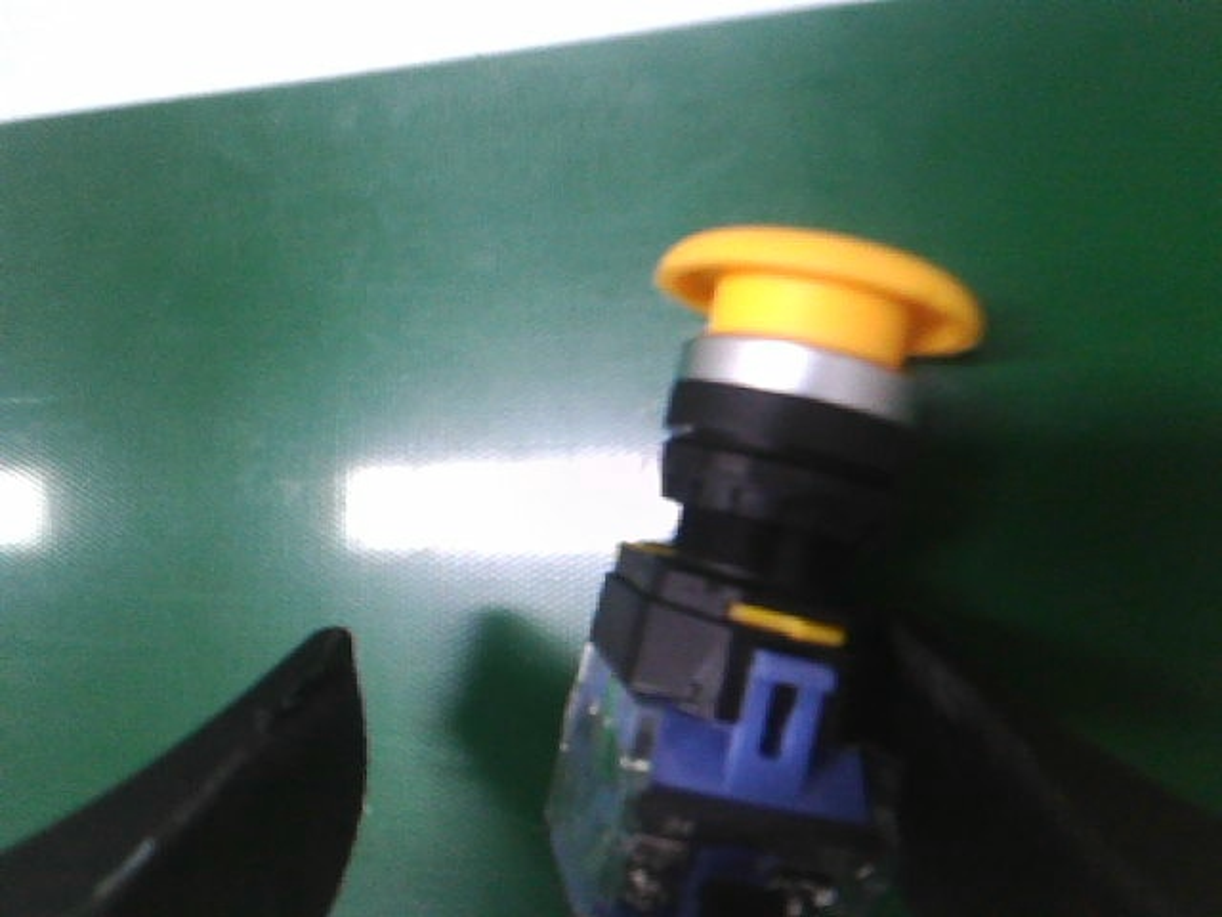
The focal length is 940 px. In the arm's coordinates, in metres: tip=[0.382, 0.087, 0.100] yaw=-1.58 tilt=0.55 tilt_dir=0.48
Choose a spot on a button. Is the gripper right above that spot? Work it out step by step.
Button: at (764, 612)
Going straight down, the gripper lands at: (628, 694)
Gap right in the picture ≈ 0.020 m
Gap up in the picture ≈ 0.011 m
Picture right, in the arm's axes = (cos(yaw), sin(yaw)) = (cos(-1.58), sin(-1.58)) = (-0.009, -1.000)
Picture up, in the arm's axes = (-sin(yaw), cos(yaw)) = (1.000, -0.009)
Move = gap right × picture right + gap up × picture up = 0.020 × (-0.009, -1.000) + 0.011 × (1.000, -0.009) = (0.011, -0.020) m
Goal = tip + move = (0.382, 0.087) + (0.011, -0.020) = (0.393, 0.067) m
Length of the move = √(0.011² + (-0.020)²) = 0.023 m
Lined up (within 0.02 m)? 0.023 ≥ 0.02, so no
